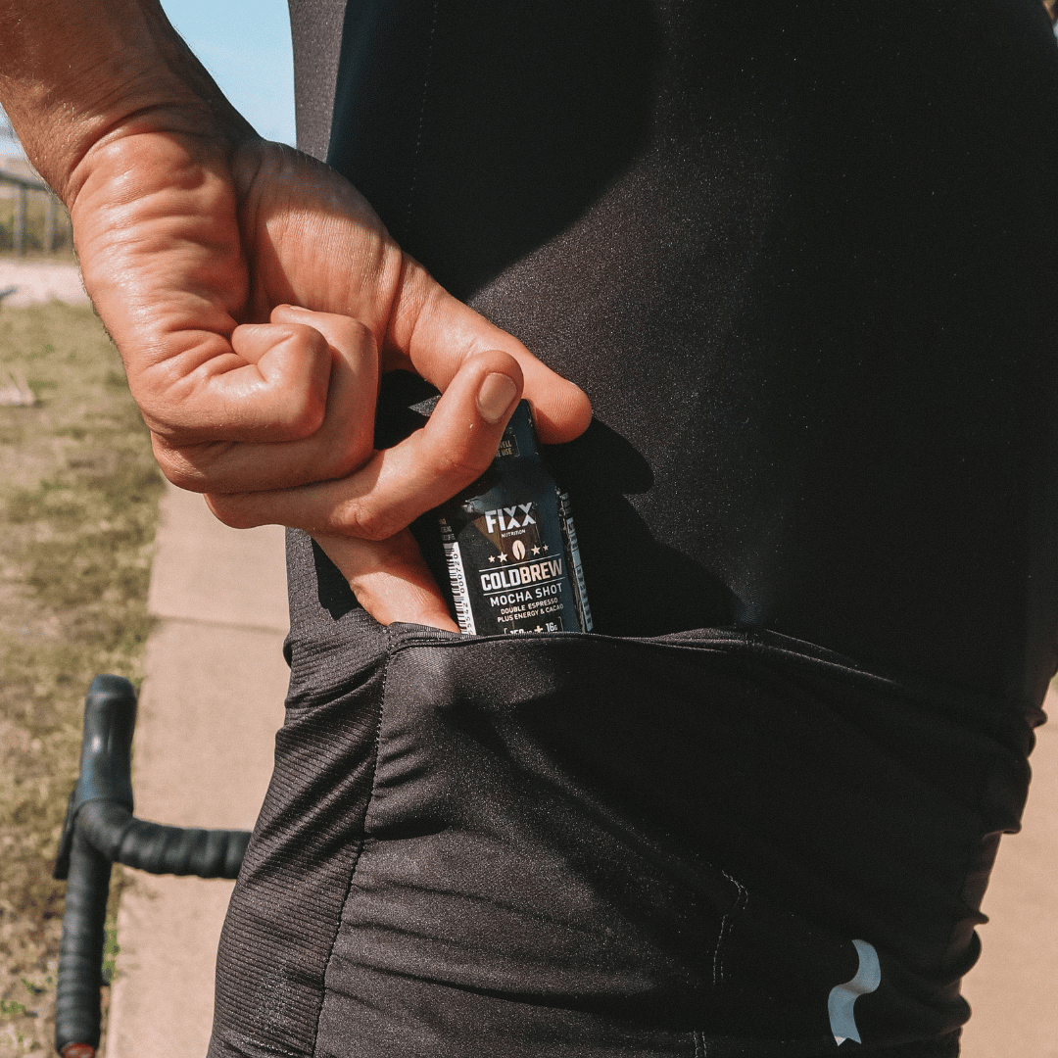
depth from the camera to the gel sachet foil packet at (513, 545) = 44.0 centimetres
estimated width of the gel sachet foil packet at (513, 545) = 3.8 centimetres
